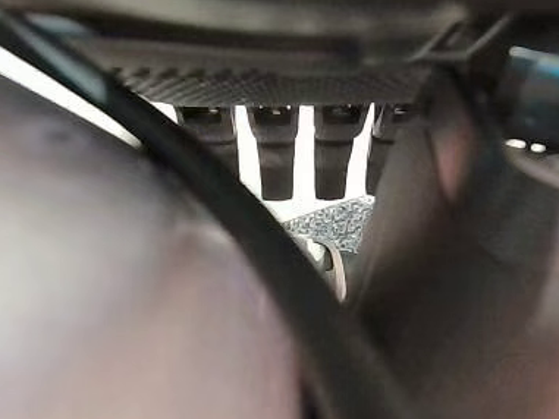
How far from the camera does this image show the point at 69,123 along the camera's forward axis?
0.061 meters

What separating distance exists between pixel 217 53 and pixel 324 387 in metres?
0.054

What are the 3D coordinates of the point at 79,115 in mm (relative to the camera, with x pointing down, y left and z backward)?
(-13, 28, -65)

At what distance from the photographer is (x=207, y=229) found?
0.068 metres

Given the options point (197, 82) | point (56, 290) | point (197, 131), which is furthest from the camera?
point (197, 131)

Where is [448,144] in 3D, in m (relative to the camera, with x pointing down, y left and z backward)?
(-0.009, -0.023, -0.060)

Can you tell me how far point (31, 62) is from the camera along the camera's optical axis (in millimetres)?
63

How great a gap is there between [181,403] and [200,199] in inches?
1.13

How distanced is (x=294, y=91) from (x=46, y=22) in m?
0.038

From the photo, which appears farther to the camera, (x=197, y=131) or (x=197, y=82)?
(x=197, y=131)

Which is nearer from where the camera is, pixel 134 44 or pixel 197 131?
pixel 134 44

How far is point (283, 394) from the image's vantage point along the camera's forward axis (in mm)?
77

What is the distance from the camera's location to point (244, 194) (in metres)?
0.069

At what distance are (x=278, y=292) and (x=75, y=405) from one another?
3.1 centimetres

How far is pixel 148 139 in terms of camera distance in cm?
6.6

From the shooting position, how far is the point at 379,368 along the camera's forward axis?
70mm

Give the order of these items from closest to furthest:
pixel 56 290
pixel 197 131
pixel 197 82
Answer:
pixel 56 290
pixel 197 82
pixel 197 131

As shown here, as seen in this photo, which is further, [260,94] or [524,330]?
[260,94]

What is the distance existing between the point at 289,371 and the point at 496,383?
0.034 meters

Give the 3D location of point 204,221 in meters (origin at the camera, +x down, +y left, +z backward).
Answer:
(0.002, 0.011, -0.068)

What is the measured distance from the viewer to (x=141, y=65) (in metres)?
0.070

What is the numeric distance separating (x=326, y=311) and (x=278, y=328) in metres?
0.012

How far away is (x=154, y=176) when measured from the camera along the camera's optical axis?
6.5cm
